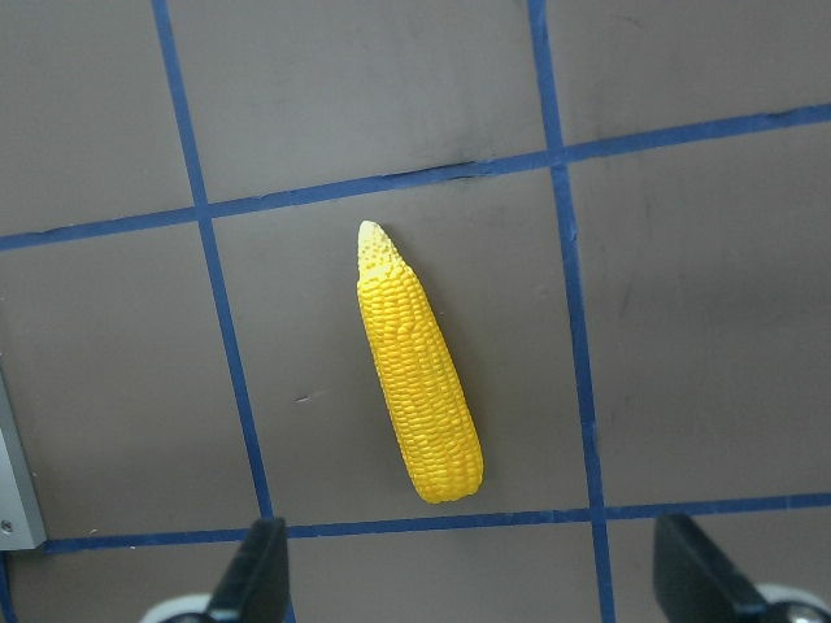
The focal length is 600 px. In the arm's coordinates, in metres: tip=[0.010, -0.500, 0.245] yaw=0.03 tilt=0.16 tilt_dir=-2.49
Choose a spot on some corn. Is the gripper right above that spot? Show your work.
Corn: pixel (413, 364)
Going straight down, the gripper lands at: (484, 328)
Error right in the picture ≈ -0.041 m
Error up in the picture ≈ -0.013 m
Picture right, in the arm's axes = (cos(yaw), sin(yaw)) = (cos(0.03), sin(0.03)) = (1.000, 0.030)
Picture up, in the arm's axes = (-sin(yaw), cos(yaw)) = (-0.030, 1.000)
Move = error right · picture right + error up · picture up = -0.041 · (1.000, 0.030) + (-0.013) · (-0.030, 1.000) = (-0.041, -0.014) m
Goal = tip + move = (0.010, -0.500) + (-0.041, -0.014) = (-0.031, -0.514) m
Distance to move = √((-0.041)² + (-0.014)²) = 0.043 m
Lined up (within 0.02 m)? 0.043 ≥ 0.02, so no
